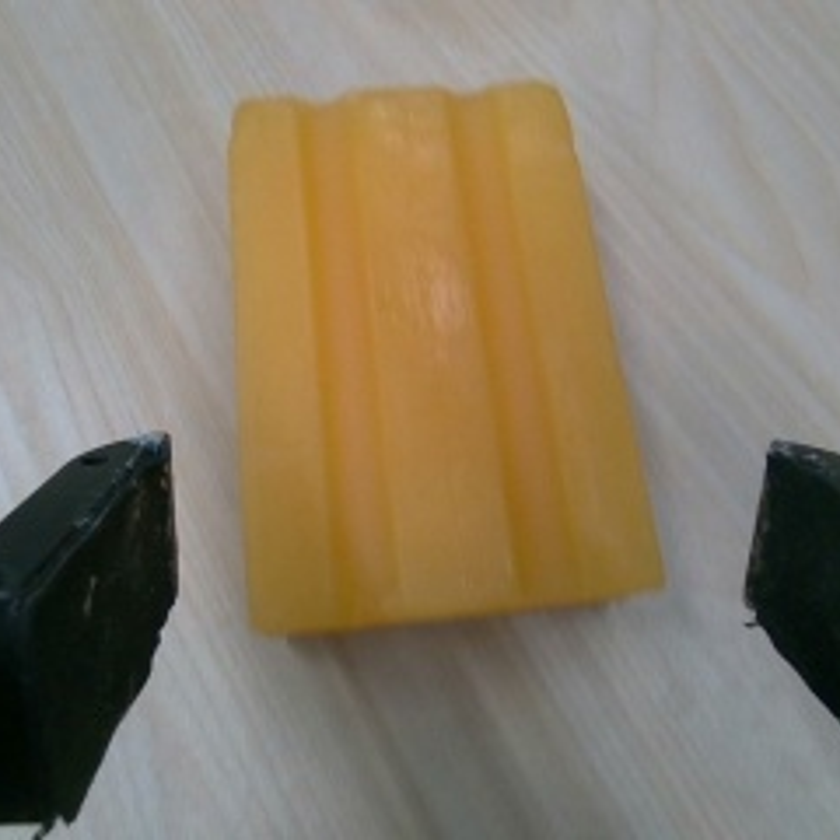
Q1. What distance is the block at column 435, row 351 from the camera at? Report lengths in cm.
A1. 14.1 cm

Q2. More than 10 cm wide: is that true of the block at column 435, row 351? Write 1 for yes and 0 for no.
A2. 0

